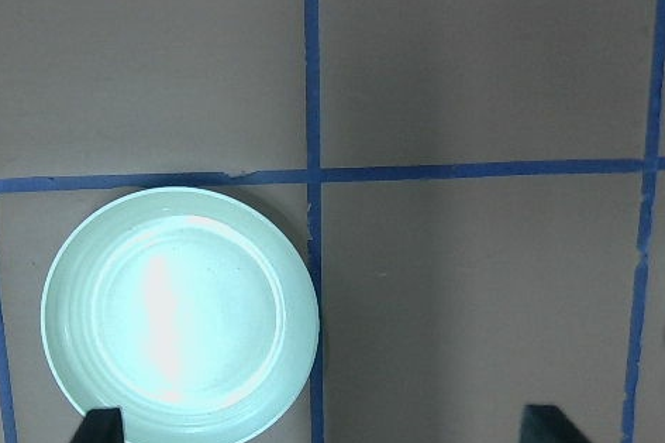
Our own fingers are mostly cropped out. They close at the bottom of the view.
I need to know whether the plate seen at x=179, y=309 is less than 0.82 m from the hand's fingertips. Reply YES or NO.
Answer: YES
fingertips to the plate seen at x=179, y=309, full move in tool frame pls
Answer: left: 0.088 m / down: 0.061 m / forward: 0.319 m
